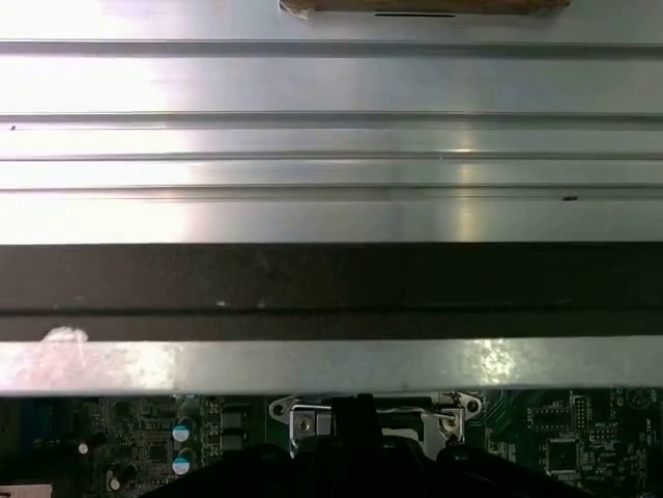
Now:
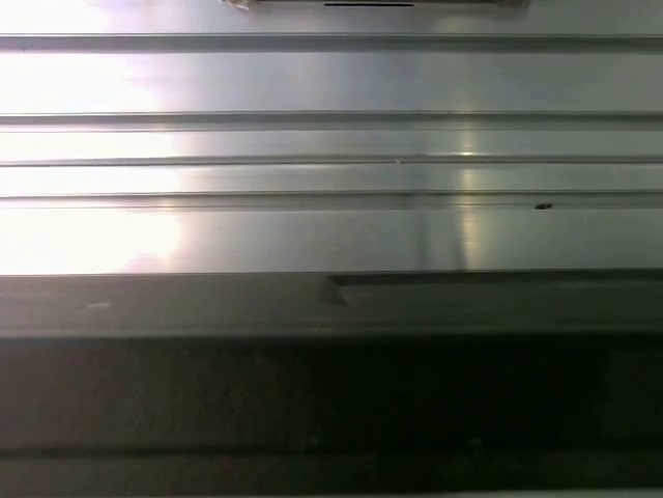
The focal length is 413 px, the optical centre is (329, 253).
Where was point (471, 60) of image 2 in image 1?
[503, 68]
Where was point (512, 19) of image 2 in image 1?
[542, 29]
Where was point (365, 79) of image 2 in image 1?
[402, 84]
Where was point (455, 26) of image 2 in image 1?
[488, 35]
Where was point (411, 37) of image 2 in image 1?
[447, 45]
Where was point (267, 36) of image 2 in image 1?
[311, 42]
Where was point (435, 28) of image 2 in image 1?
[470, 37]
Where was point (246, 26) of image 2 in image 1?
[290, 32]
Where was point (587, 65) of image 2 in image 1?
[612, 74]
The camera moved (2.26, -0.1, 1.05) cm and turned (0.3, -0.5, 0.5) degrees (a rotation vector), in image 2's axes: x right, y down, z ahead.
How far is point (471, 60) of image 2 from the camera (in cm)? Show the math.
In image 1: (503, 68)
Lens distortion: small
Corrected for the turn = (503, 68) rotated by (-0.3, 0.5, -0.5) degrees = (505, 68)
Disparity in x = 505 − 471 = 34 px
Pixels from centre = 505 − 329 = 176 px
Depth = (focal length × move right − pixels from centre × move ahead) ÷ disparity = (413 × 2.26 − 176 × 1.05) ÷ 34 = (933.38 − 184.8) ÷ 34 = 748.58 ÷ 34 = 22.0 cm
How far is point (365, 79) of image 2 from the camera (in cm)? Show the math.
In image 1: (402, 84)
Lens distortion: small
Corrected for the turn = (402, 84) rotated by (-0.3, 0.5, -0.5) degrees = (404, 86)
Disparity in x = 404 − 365 = 39 px
Pixels from centre = 404 − 329 = 75 px
Depth = (focal length × move right − pixels from centre × move ahead) ÷ disparity = (413 × 2.26 − 75 × 1.05) ÷ 39 = (933.38 − 78.75) ÷ 39 = 854.63 ÷ 39 = 21.9 cm
